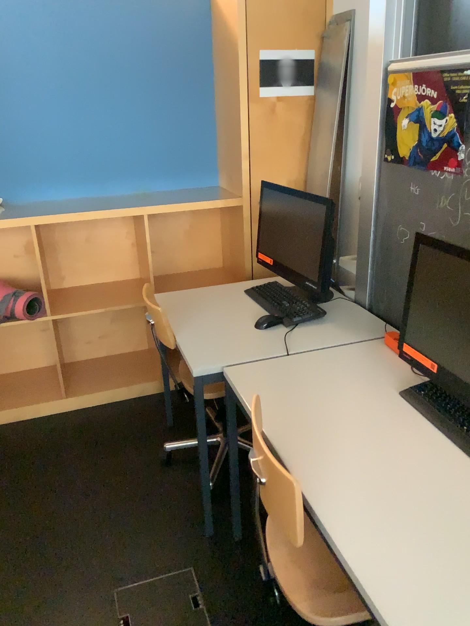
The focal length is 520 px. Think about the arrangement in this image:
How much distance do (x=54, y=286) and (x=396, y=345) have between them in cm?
203

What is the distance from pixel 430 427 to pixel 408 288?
0.43 m

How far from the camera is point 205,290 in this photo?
248 centimetres

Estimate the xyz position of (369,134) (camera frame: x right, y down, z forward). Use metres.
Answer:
(0.63, -0.79, 2.40)

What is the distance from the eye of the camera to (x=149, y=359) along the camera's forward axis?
324cm

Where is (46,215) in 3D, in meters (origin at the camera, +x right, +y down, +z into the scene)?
(-0.93, -0.45, 2.59)

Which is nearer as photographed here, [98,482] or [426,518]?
[426,518]

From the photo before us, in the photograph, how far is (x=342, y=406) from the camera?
58.7 inches

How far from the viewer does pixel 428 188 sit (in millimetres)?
1698

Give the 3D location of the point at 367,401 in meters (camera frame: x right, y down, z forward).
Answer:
(0.39, 0.28, 1.51)

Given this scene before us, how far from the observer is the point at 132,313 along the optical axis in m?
3.33

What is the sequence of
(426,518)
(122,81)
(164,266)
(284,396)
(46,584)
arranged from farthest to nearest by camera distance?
(164,266)
(122,81)
(46,584)
(284,396)
(426,518)

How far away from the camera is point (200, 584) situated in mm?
1800

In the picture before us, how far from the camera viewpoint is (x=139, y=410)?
9.27ft

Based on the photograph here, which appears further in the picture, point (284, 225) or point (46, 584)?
point (284, 225)

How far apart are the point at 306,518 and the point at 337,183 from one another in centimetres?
188

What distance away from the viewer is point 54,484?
7.56 feet

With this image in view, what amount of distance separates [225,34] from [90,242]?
1335 millimetres

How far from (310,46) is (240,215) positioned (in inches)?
35.5

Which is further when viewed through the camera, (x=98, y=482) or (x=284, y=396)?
(x=98, y=482)

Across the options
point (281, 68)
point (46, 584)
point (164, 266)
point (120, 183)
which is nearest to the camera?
point (46, 584)

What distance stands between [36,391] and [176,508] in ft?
4.10

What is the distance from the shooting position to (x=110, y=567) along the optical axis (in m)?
1.88
